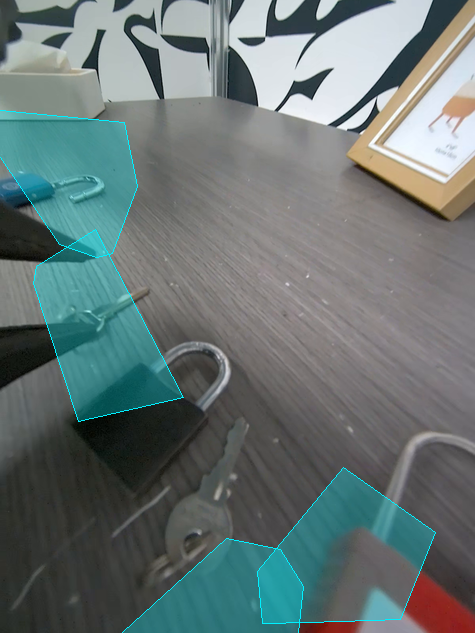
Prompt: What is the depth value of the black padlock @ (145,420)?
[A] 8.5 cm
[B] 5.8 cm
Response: A

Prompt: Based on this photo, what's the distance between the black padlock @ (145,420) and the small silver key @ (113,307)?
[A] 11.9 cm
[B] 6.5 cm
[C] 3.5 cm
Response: B

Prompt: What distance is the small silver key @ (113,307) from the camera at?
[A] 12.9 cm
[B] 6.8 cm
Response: A

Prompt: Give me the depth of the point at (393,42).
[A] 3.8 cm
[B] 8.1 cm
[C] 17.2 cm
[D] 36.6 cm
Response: D

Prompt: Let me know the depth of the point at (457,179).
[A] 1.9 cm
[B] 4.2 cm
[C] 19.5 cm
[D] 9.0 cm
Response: C

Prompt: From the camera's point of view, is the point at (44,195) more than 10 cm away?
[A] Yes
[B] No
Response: A

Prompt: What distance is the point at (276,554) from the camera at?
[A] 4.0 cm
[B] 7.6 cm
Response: B

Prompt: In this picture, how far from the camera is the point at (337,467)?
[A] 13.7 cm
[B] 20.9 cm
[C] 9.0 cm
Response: C

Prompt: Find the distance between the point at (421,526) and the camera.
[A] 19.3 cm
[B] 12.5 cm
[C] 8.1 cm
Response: C

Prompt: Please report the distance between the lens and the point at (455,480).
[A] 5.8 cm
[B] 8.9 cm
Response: B

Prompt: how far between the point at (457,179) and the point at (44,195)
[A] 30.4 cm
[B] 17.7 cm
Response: A

